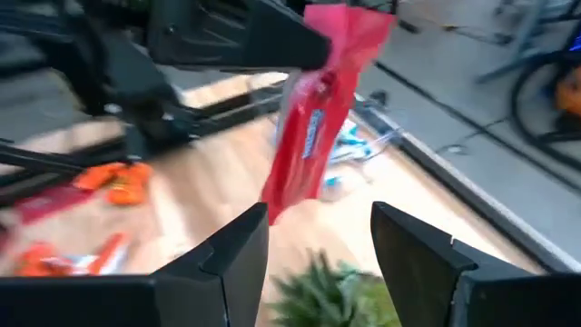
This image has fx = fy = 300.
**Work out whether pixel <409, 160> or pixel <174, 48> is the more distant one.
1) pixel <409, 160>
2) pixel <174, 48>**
1) pixel <409, 160>

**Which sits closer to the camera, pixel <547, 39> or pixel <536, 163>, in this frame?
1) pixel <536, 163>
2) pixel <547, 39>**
1) pixel <536, 163>

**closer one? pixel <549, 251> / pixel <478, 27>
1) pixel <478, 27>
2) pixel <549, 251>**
2) pixel <549, 251>

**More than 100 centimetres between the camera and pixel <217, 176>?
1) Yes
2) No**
2) No

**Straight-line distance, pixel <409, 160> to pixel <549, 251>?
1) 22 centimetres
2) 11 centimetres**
1) 22 centimetres

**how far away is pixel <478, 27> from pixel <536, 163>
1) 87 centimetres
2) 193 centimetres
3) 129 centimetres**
2) 193 centimetres

